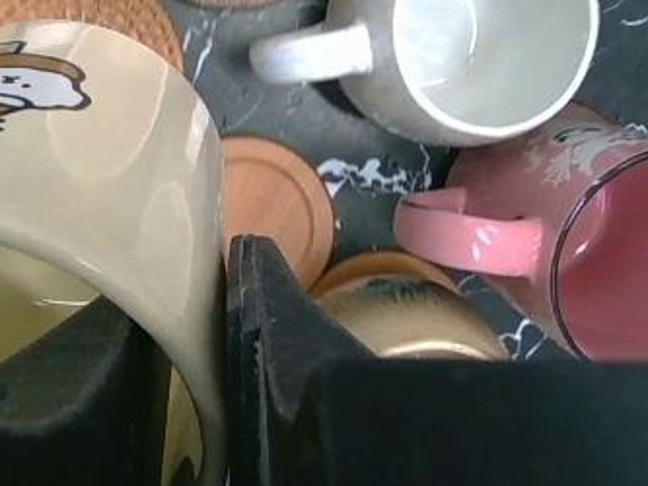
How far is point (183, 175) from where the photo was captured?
0.13 m

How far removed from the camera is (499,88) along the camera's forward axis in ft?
1.07

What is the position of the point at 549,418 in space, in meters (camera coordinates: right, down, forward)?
(0.010, 0.007, 0.035)

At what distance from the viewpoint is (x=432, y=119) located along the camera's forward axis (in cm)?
27.3

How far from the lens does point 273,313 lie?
10.0 centimetres

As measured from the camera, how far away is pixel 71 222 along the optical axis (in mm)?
96

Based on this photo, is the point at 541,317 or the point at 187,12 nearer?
the point at 541,317

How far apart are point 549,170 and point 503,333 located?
0.471ft

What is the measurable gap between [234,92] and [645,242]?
0.19m

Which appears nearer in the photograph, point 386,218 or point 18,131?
point 18,131

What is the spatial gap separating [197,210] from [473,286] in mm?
289

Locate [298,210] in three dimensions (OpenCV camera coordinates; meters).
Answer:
(-0.013, -0.016, 0.364)

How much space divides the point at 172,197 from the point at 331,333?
4.0 cm

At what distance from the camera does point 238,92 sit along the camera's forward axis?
350 mm

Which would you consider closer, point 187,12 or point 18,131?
point 18,131

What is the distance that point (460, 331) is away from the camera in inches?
12.15

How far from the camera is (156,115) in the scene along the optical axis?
13.9cm
